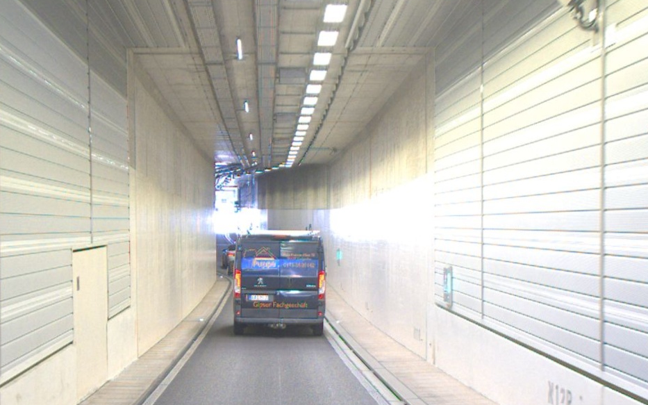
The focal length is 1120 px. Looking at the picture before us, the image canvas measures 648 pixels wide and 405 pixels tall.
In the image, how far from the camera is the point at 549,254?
35.8 ft

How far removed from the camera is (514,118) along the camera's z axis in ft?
40.7

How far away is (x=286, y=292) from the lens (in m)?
23.8

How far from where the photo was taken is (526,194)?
1186 centimetres

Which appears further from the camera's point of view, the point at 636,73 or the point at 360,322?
the point at 360,322

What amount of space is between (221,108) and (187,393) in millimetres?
10565

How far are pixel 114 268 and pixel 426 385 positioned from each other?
458 centimetres

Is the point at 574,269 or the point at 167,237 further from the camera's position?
the point at 167,237

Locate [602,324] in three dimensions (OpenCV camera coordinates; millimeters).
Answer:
(2284, 951, 9211)

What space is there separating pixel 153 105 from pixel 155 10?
6719 mm

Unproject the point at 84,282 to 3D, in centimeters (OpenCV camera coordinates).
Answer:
(-281, 89, 1305)

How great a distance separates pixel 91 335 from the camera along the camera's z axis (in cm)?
1350

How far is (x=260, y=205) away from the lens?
73.4 metres

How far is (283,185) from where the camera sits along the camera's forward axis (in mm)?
64141

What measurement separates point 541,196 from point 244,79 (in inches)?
434

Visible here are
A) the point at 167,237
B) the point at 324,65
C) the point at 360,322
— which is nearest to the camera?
the point at 324,65

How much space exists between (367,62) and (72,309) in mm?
8971

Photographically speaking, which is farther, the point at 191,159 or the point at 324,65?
the point at 191,159

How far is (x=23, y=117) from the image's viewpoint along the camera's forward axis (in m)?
9.77

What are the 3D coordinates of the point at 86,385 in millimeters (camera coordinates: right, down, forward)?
(-2779, 2037, 12932)

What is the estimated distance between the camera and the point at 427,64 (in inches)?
749

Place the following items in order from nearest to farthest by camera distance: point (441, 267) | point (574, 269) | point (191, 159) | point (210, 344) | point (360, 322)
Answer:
point (574, 269) → point (441, 267) → point (210, 344) → point (360, 322) → point (191, 159)

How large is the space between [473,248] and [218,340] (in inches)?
396
